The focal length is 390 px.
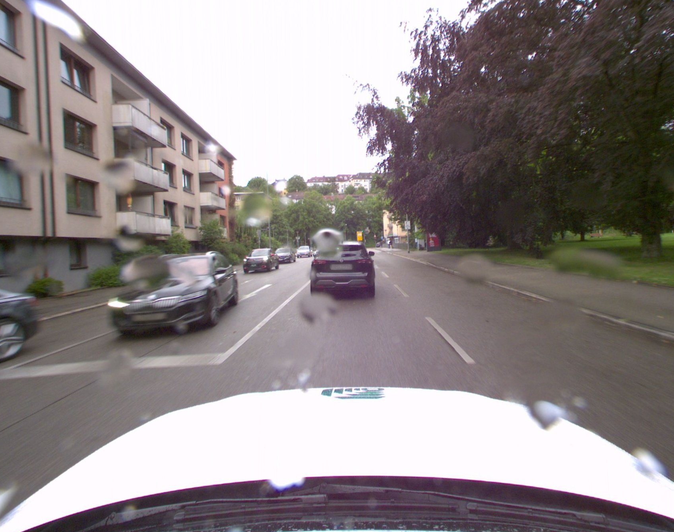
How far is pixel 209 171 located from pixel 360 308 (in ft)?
90.1

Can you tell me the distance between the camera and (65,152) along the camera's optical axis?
16334 millimetres

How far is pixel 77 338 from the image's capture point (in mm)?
7801

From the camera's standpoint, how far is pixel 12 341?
21.2 feet

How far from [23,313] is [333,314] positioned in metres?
5.49

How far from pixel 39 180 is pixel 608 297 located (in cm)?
1904

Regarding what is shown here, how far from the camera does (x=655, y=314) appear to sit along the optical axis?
6800 mm

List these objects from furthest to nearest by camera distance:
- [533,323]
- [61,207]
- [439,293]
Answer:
[61,207] > [439,293] > [533,323]

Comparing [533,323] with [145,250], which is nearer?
[533,323]

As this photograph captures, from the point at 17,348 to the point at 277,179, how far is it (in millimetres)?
36358

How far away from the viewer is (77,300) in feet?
45.6

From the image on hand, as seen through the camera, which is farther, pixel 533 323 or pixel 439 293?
pixel 439 293

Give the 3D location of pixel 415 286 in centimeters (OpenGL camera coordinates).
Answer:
(268, -65, -1308)

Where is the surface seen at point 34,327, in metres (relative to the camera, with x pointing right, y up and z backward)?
(-5.23, -1.04, -6.93)

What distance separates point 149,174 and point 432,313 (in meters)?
19.4

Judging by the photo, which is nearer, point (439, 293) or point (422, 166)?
point (439, 293)

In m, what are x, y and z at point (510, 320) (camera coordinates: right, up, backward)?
(3.31, -1.02, -7.35)

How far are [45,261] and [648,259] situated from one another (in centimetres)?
2343

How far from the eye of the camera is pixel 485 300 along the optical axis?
32.3 feet

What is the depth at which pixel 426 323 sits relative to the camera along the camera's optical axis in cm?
724

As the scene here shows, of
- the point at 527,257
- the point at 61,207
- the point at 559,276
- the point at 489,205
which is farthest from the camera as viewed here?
the point at 489,205

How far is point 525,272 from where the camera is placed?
49.5 ft

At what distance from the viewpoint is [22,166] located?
1436 centimetres
